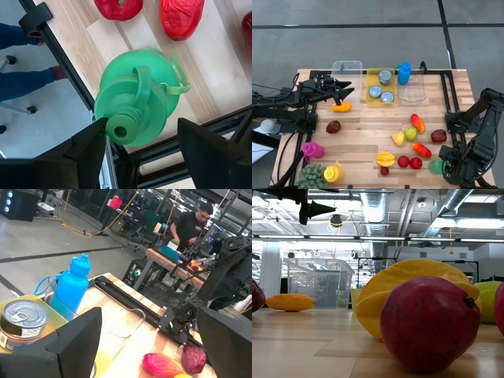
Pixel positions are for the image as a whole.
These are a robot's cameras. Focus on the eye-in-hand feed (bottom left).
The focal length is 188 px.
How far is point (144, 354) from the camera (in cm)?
57.0
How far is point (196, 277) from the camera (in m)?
1.918
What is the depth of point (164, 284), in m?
3.180
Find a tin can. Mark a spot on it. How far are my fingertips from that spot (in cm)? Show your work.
Where the fingertips would meet: pixel (152, 315), depth ≈ 11.0 cm
Tin can: pixel (20, 328), depth ≈ 35.3 cm
Forward = object depth - fingertip depth = 35.3 - 11.0 = 24.3 cm
Right of the fingertips ≈ -22.8 cm
Down from the fingertips ≈ 6.9 cm
Total distance = sqrt(forward^2 + right^2 + down^2) = sqrt(24.3^2 + (-22.8)^2 + 6.9^2) = 34.0 cm
